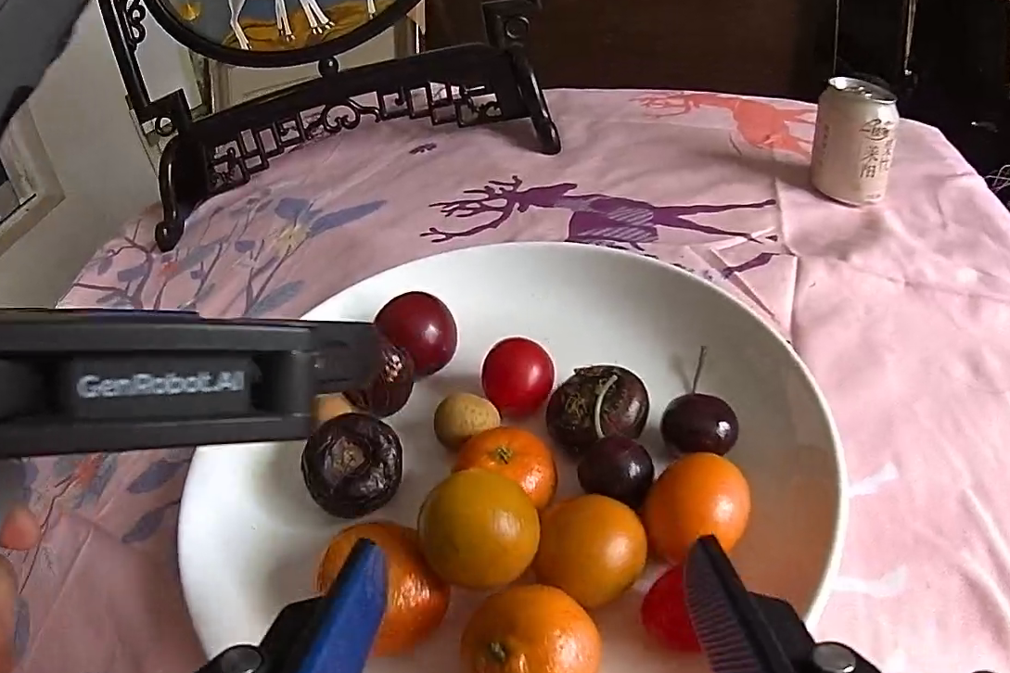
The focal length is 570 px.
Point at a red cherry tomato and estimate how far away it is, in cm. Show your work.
Location: (519, 368)
Endpoints: (491, 402), (544, 349)
Size in the image = sqrt((544 - 491)^2 + (402 - 349)^2) = 75 px
Actual size ≈ 3.1 cm
Depth = focal length * actual size / size in the image = 570 * 3.1 / 75 = 23.6 cm
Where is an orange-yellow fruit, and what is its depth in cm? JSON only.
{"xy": [530, 648], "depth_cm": 14.1}
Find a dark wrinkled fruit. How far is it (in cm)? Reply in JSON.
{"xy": [354, 455], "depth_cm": 20.9}
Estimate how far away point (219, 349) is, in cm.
8.9
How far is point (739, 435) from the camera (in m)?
0.221
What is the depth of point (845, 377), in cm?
24.9
